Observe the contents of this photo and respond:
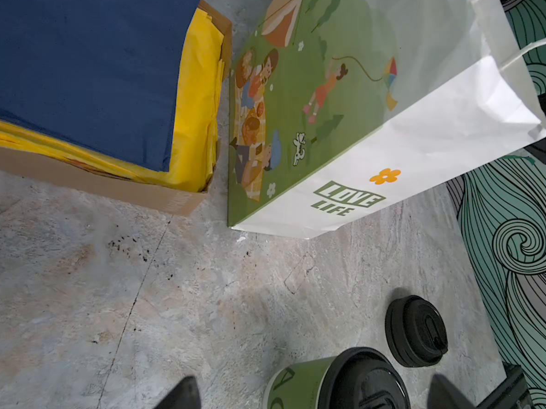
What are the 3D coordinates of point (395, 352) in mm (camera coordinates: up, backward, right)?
(-192, -404, 171)

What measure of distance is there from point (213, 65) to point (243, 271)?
8.59 inches

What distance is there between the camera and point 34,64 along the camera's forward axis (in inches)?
9.66

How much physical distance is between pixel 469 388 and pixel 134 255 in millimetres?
543

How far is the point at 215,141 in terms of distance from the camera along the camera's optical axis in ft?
1.013

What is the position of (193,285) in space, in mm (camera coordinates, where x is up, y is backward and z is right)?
(-72, -301, -72)

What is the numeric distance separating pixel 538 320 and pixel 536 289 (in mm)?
58

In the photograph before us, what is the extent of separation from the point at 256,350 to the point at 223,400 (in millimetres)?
49

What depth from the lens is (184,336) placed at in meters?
0.282

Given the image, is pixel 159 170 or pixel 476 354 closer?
pixel 159 170

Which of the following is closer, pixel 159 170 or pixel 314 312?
pixel 159 170

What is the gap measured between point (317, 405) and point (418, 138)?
0.610ft

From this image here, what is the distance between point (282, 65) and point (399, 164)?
0.490 feet

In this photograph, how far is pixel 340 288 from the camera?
396 millimetres

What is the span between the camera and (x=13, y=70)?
0.235m

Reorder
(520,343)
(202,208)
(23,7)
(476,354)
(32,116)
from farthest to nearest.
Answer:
1. (520,343)
2. (476,354)
3. (202,208)
4. (23,7)
5. (32,116)

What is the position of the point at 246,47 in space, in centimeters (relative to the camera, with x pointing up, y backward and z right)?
(17.3, -37.9, -2.8)

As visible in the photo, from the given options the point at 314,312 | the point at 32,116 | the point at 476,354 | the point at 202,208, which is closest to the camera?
the point at 32,116

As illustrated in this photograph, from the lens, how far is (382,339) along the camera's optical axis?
0.407 metres

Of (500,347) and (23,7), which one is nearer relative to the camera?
(23,7)

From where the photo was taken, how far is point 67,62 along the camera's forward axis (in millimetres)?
262

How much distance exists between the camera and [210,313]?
0.300 m

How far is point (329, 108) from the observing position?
231mm
